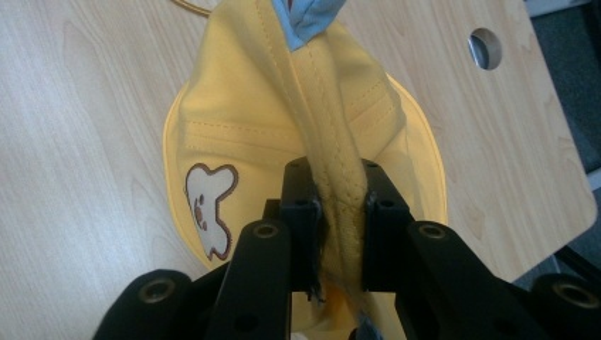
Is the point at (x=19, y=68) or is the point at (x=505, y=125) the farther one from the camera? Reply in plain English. The point at (x=505, y=125) sits farther back.
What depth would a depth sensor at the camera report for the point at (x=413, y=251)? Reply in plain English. Close to 69 mm.
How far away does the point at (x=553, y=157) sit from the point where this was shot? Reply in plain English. Maybe 373 mm.
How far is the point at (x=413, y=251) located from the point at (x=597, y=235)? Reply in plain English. I get 1723 mm.
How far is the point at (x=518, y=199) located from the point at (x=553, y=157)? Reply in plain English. Best guess: 79 mm.
